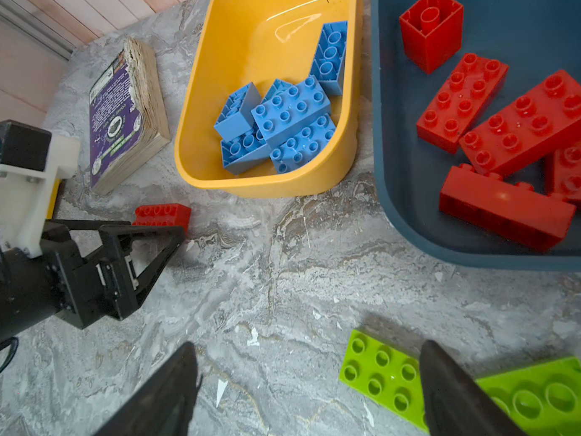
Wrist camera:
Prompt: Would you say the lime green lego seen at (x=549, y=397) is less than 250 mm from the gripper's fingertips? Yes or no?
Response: Yes

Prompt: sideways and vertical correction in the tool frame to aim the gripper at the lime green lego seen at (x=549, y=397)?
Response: Right: 129 mm, then down: 68 mm

